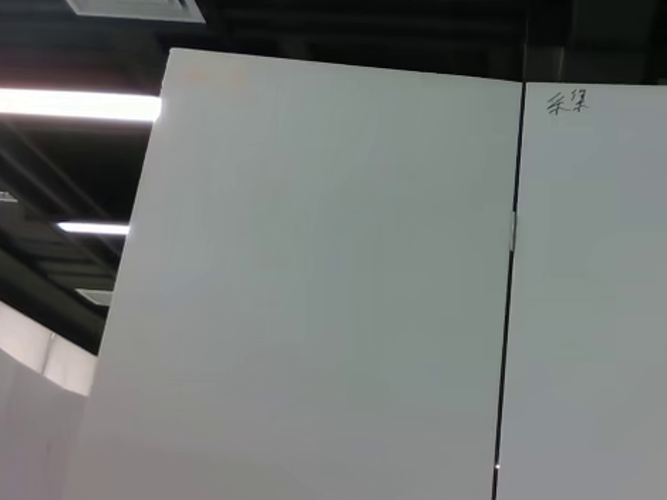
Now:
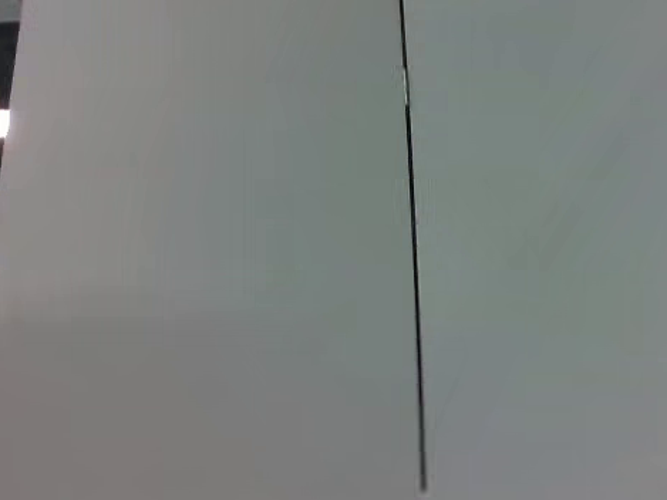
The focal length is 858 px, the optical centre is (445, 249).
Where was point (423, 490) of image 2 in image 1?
out of view
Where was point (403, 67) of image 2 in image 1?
[513, 210]
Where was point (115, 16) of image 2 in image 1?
[242, 128]
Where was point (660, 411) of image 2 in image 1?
out of view
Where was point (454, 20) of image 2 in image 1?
[571, 165]
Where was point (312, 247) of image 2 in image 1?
[397, 394]
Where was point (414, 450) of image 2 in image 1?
out of view
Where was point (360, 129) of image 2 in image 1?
[461, 273]
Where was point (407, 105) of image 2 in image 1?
[511, 252]
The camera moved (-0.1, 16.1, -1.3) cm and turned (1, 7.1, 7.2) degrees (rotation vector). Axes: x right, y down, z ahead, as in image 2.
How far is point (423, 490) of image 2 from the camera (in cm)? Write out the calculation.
In image 1: out of view, so can't triangulate
Depth ≈ 73.0 cm
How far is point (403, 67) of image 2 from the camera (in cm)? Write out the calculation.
In image 1: (513, 210)
Lens distortion: small
With the camera's turn undone = (513, 210) rotated by (-1, -7.1, -7.2) degrees = (402, 224)
Parallax in y = 224 - 67 = 157 px
Pixels from centre = 224 - 249 = -25 px
Depth = (focal length · move down - pixels from centre · move ahead) / parallax = (858 · 16.1 - (-25) · (-1.3)) / 157 = (13813.8 - 32.5) / 157 = 13781.3 / 157 = 87.8 cm
